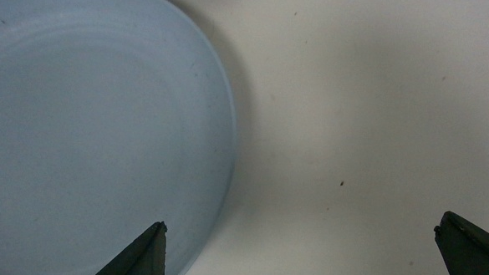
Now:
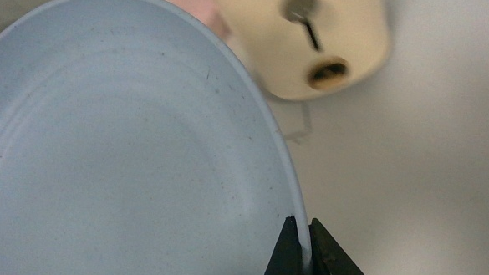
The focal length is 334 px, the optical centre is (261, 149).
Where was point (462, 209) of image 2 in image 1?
[287, 166]
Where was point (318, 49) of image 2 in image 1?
out of view
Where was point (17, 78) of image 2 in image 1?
out of view
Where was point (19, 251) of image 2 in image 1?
out of view
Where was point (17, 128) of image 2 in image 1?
out of view
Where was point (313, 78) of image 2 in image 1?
out of view
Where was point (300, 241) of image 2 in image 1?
on the gripper
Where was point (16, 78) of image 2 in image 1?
out of view
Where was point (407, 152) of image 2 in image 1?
[243, 89]
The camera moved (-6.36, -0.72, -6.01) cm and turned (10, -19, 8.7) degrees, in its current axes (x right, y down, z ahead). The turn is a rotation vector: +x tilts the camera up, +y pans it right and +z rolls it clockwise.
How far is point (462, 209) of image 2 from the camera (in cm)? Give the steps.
In image 1: (287, 166)
Lens distortion: small
Corrected for the turn = (287, 166) rotated by (-10, 19, -8.7) degrees = (415, 216)
Shift in x = 415 - 462 = -47 px
Pixels from centre = 415 - 261 = 154 px
Depth = (focal length · move right - pixels from centre · move ahead) / shift = (334 · (-6.36) - 154 · (-6.01)) / (-47) = (-2124.24 - (-925.54)) / (-47) = -1198.7 / (-47) = 25.5 cm
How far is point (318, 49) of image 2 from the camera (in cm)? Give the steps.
In image 1: out of view, so can't triangulate
Depth by eye ≈ 26.7 cm
